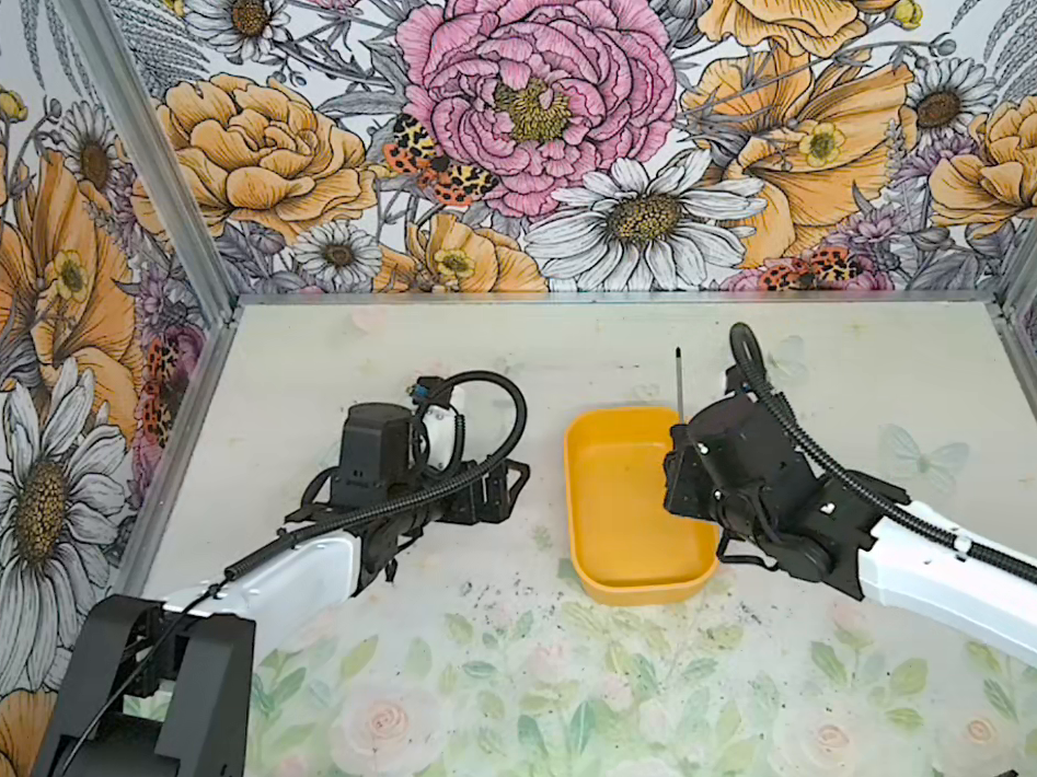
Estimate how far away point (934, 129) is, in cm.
107.1
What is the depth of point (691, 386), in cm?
114.5
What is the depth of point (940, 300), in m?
1.255
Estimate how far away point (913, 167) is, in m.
1.109
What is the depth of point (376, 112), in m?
1.043
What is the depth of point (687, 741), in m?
0.839
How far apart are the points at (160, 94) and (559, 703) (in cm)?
86.1
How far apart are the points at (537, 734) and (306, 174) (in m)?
0.766
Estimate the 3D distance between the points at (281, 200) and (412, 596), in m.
0.578
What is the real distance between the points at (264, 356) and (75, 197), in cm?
31.4
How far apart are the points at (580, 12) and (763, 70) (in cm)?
23.2
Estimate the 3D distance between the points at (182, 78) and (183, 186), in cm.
15.8
